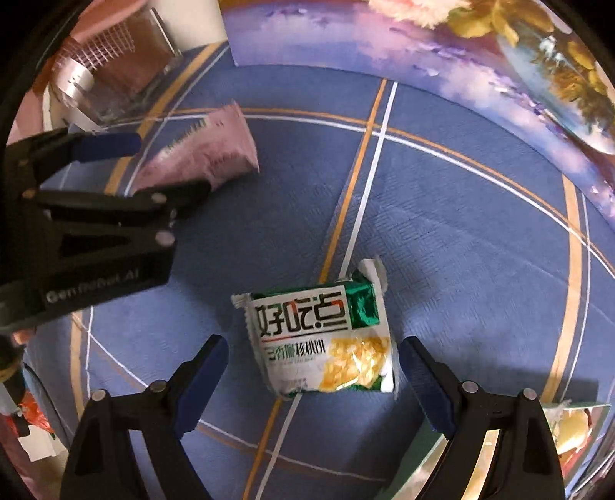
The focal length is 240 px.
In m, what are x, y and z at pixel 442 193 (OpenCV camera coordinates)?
(0.083, -0.048, 0.126)

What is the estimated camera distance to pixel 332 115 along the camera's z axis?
142mm

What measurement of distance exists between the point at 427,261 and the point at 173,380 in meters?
0.14

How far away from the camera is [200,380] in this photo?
0.246 feet

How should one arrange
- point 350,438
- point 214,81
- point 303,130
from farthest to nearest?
point 214,81
point 303,130
point 350,438

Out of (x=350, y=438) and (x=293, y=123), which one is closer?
(x=350, y=438)

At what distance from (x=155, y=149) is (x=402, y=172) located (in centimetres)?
20.5

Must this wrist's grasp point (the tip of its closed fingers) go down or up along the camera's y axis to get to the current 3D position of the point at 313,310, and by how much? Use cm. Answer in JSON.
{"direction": "up", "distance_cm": 1.9}

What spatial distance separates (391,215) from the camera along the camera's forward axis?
0.420 ft

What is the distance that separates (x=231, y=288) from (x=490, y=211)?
6.85 inches

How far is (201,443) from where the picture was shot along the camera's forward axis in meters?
0.12

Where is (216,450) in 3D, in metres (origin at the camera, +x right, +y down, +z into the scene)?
(-0.066, 0.127, 0.120)

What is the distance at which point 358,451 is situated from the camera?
11.2 cm

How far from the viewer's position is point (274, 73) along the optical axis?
0.510 ft

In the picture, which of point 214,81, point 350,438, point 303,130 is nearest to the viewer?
point 350,438

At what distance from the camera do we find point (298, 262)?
0.13m

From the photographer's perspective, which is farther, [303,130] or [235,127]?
[303,130]

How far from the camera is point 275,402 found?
12.2 cm

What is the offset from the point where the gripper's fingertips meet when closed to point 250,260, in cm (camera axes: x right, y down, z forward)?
(-3.6, -4.2, 0.5)

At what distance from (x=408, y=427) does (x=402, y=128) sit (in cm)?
19.6

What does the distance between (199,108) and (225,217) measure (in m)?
0.12

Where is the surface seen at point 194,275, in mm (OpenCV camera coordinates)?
(-74, 3, 137)

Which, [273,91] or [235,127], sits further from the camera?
[273,91]

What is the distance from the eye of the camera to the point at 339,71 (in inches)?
5.84

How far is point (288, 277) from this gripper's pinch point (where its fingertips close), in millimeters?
35

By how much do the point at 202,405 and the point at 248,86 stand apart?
23.0 cm

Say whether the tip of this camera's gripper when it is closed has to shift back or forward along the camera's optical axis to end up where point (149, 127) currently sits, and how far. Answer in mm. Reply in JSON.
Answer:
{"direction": "forward", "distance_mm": 37}
